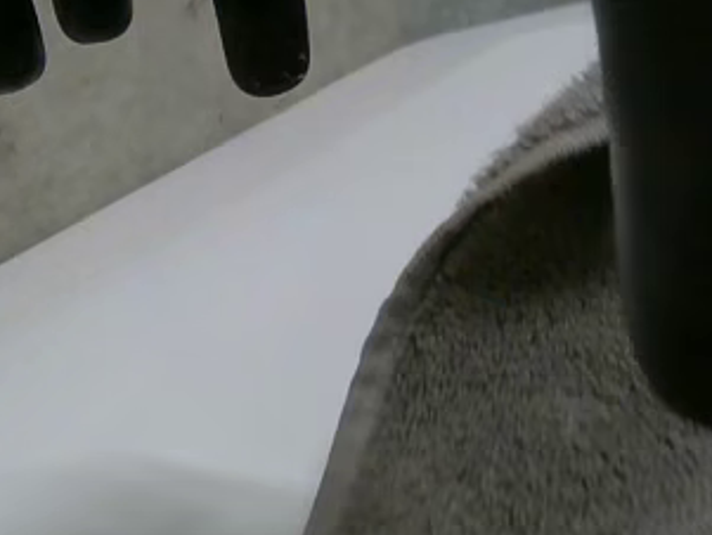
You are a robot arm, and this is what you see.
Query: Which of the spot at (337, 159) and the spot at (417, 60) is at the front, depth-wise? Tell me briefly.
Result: Should be the spot at (337, 159).
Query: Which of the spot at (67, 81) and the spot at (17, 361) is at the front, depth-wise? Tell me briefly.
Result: Should be the spot at (17, 361).
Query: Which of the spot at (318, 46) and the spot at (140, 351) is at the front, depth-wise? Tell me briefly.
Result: Should be the spot at (140, 351).
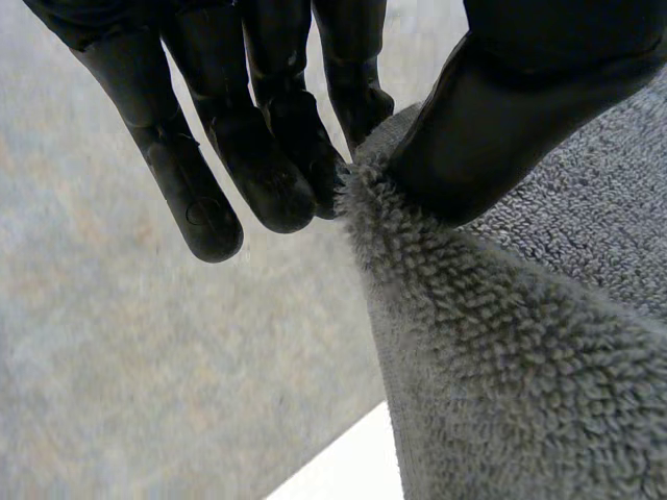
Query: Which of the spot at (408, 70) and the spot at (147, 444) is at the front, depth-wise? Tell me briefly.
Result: Should be the spot at (147, 444).
